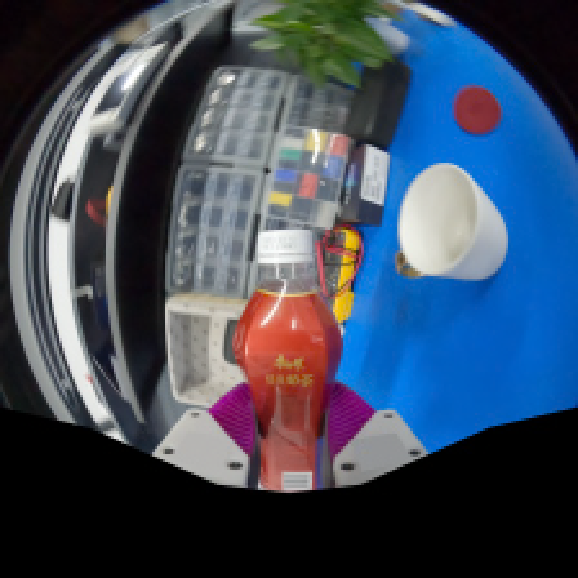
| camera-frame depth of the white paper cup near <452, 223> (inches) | 6.0 |
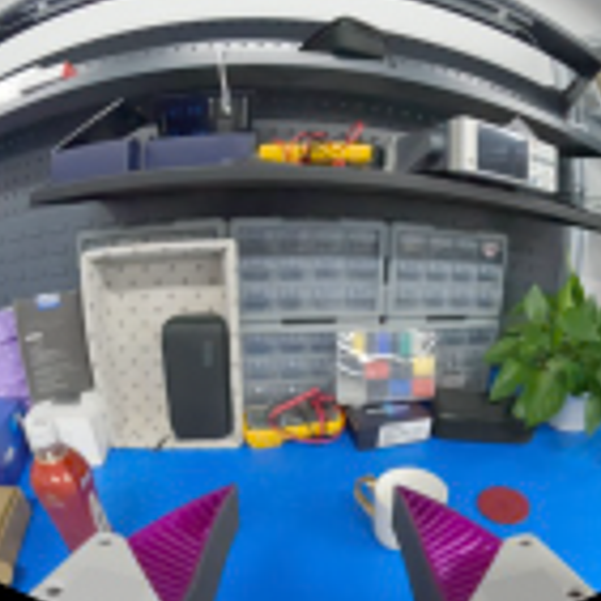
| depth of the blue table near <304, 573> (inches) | 13.7 |
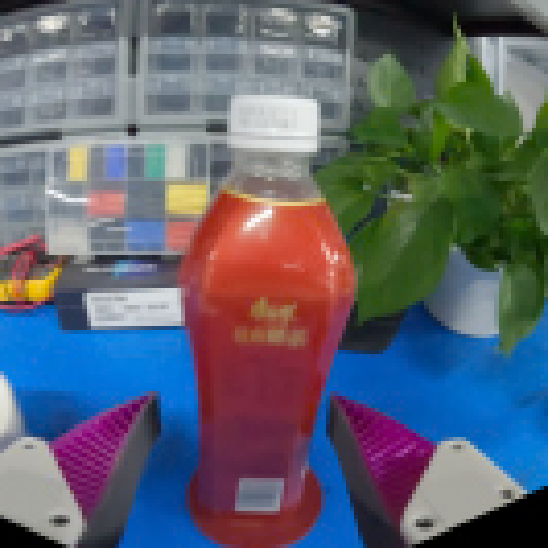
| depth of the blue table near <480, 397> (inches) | 11.3 |
